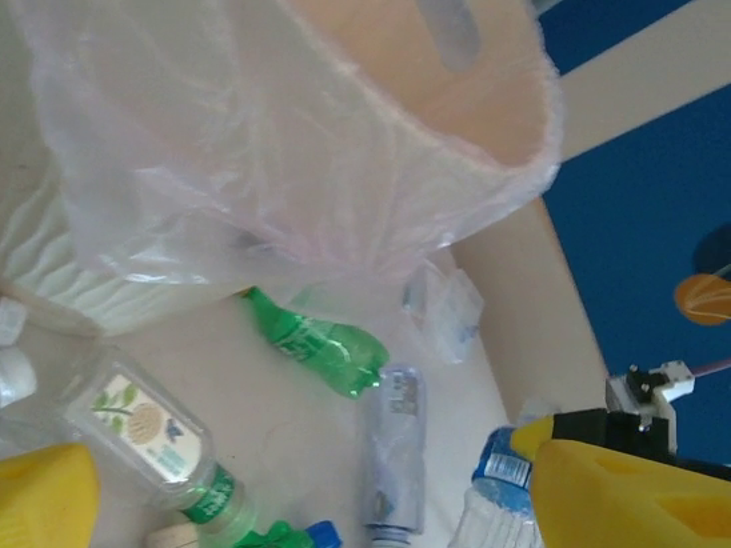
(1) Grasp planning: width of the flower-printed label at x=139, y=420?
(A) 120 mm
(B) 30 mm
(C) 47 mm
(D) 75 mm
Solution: B
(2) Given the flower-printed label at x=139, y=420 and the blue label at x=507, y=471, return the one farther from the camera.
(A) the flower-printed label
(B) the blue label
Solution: B
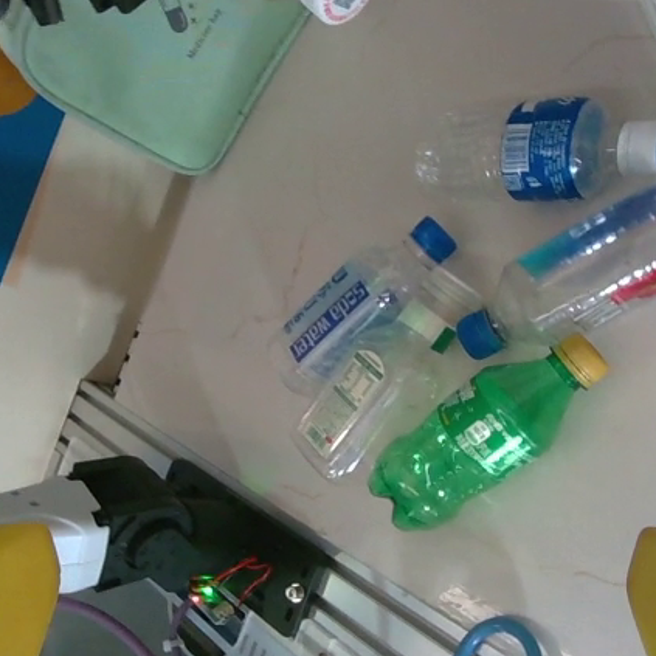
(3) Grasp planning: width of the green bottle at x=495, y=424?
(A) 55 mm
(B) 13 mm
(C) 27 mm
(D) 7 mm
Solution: A
